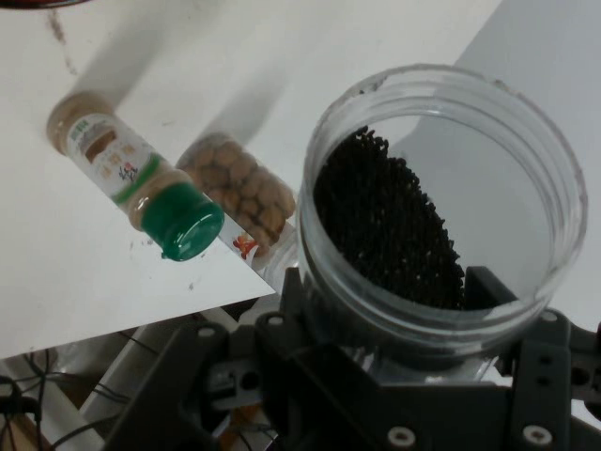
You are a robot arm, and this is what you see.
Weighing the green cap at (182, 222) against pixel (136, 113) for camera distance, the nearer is the green cap at (182, 222).
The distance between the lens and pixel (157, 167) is 28.6 cm.
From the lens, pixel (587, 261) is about 79.4 cm away.
